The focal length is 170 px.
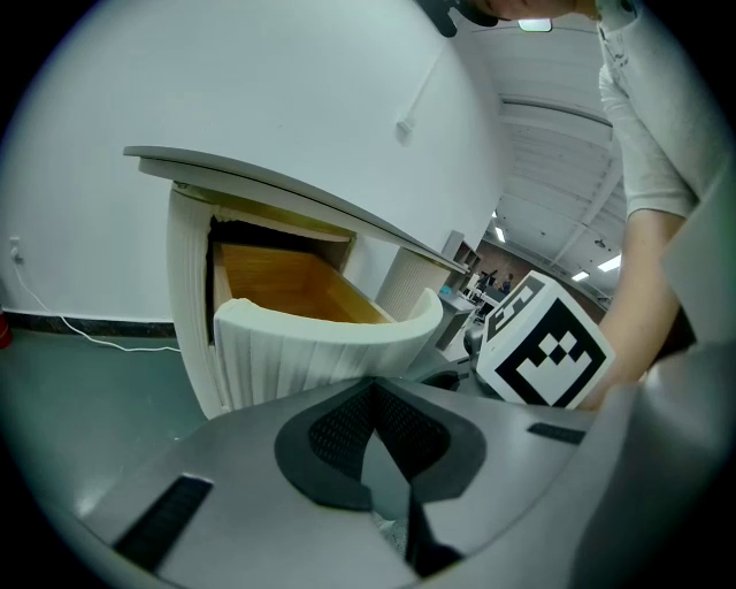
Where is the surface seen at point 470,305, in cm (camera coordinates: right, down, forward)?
(113.8, 13.1, 178.7)

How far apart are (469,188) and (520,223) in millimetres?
3510

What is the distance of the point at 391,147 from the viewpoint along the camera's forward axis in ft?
2.422

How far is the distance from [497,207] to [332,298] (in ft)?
15.653

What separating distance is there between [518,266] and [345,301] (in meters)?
6.487

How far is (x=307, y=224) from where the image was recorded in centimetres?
23.3

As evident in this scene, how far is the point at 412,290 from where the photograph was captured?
2.619 ft

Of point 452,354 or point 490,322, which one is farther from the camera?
point 452,354

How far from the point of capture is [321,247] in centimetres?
39.9

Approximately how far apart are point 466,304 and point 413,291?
1.261 meters

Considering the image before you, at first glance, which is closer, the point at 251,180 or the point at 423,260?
the point at 251,180

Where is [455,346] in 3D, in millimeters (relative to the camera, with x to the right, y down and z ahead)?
(1210, 746, 2232)

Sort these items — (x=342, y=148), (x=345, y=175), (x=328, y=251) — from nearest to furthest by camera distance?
1. (x=328, y=251)
2. (x=342, y=148)
3. (x=345, y=175)

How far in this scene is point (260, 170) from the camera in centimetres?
9.2

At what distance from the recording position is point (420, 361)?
1.559m

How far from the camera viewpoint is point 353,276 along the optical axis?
1.027 m

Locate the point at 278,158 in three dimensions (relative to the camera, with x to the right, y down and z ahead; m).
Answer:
(-0.345, -0.516, 0.514)

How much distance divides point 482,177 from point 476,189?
148mm

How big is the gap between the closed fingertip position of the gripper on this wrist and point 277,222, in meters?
0.218

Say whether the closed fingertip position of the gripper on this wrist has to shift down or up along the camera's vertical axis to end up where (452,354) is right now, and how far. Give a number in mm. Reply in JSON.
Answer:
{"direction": "down", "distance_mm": 713}

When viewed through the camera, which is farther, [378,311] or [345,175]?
[345,175]

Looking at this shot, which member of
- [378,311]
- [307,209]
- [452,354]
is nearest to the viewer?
[307,209]

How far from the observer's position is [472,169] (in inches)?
46.94

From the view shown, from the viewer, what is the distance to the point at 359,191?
0.790 metres

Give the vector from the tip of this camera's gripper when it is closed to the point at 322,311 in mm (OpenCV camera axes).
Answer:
(-108, -16, 250)

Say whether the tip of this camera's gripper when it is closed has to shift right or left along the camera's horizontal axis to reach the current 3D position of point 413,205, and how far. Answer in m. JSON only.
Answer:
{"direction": "right", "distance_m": 0.279}

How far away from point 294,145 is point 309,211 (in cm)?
66.4
